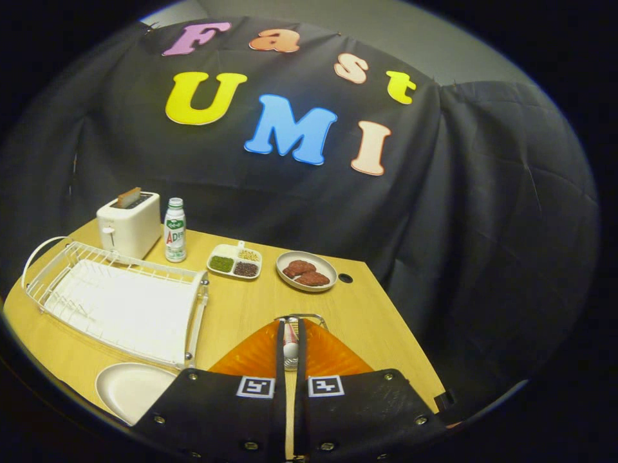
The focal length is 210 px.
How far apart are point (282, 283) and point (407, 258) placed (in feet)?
2.30

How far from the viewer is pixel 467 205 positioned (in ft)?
2.46

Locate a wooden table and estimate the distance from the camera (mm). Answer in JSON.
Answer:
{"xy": [257, 308], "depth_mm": 448}

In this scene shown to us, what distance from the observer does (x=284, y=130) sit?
0.78 meters

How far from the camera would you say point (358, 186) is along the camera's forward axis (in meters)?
0.94

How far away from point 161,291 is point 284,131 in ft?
2.58

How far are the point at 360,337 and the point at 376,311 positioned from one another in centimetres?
13.2

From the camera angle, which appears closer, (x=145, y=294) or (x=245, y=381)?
(x=245, y=381)

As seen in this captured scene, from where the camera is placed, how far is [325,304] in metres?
0.52

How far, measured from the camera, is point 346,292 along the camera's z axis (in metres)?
0.60

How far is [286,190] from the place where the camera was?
88.3 cm

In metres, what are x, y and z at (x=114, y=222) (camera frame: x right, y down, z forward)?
(-0.446, -0.032, 0.332)

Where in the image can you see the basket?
(302, 317)

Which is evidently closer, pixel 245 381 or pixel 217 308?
pixel 245 381

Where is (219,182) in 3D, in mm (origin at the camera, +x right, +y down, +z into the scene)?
(-365, -235, 798)

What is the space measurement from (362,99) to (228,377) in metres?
1.11

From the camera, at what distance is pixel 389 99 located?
2.662 ft

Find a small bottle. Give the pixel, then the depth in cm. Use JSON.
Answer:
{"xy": [175, 231], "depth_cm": 45.4}

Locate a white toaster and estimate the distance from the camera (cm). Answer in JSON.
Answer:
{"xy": [129, 224], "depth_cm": 36.1}

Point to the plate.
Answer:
(131,389)

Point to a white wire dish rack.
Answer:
(119, 299)

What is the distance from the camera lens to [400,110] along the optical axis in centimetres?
84.3
